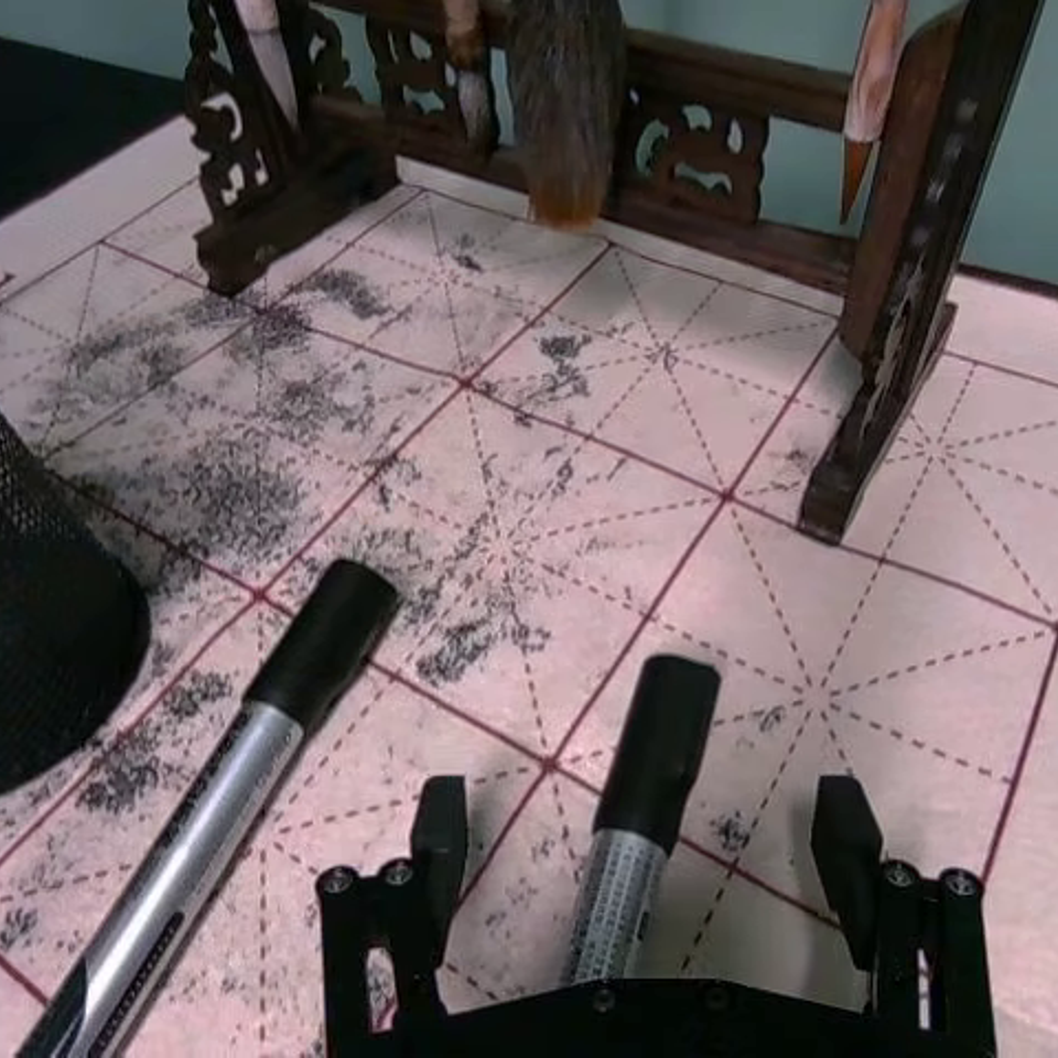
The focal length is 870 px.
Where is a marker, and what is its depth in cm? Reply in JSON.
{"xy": [329, 640], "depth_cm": 22.7}
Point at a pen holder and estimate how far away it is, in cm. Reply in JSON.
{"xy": [25, 627], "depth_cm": 20.2}
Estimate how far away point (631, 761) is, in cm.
20.1
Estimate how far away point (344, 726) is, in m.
0.23
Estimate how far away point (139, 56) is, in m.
0.49
